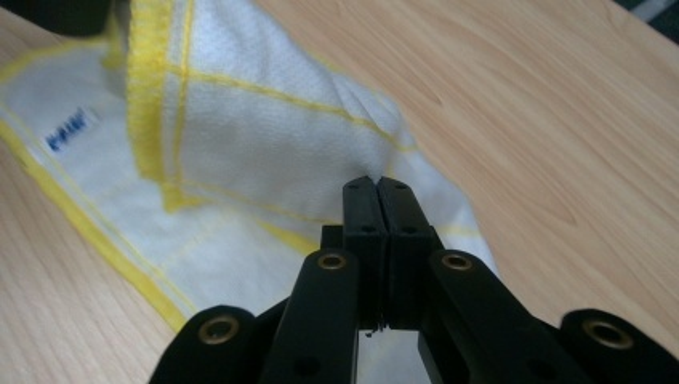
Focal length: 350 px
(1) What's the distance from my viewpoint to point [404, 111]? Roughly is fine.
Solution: Approximately 204 millimetres.
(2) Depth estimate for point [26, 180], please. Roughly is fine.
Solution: Somewhere near 163 millimetres.
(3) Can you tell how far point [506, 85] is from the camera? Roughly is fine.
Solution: Roughly 222 millimetres from the viewpoint.
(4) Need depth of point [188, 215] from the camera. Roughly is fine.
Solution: Its depth is about 163 millimetres.
